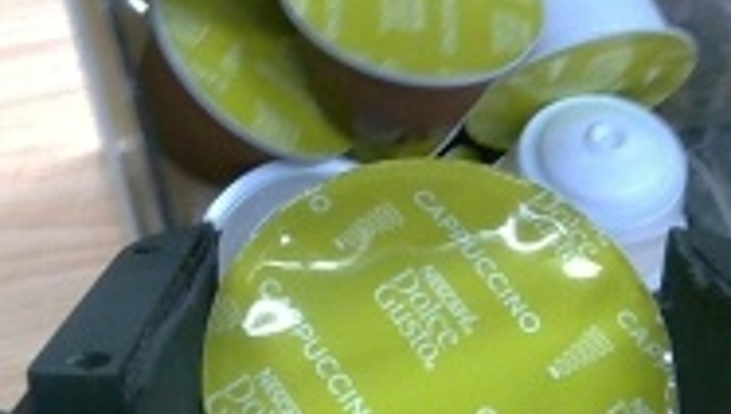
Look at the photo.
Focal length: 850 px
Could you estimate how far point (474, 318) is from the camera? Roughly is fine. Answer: Around 9 cm.
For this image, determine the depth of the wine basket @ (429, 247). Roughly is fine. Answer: I'd need a view that shows the wine basket, and this one doesn't.
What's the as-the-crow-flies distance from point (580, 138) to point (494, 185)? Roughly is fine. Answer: Around 10 cm.
